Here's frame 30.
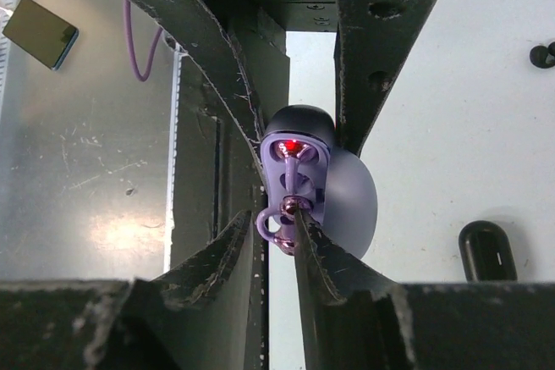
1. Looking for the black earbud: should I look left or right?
right
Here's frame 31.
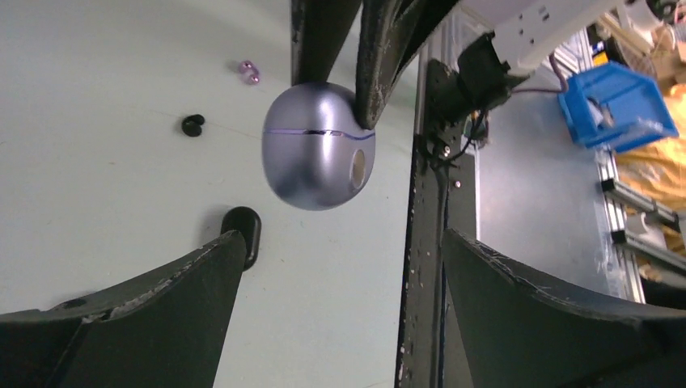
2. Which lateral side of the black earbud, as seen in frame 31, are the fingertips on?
right
